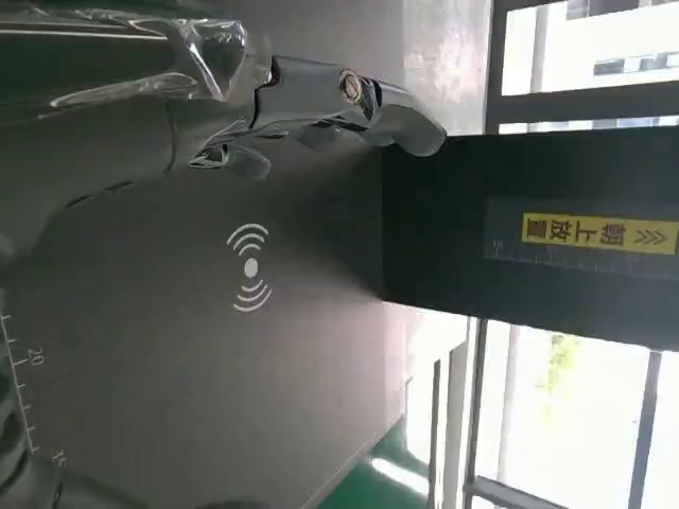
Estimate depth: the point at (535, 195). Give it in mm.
Somewhere near 291mm.
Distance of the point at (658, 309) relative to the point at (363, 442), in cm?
24cm or so.
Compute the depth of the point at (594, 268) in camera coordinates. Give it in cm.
Estimated at 28cm.
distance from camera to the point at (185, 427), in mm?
Around 209mm.
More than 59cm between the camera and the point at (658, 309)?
No
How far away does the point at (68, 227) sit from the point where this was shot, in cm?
Its depth is about 16cm.
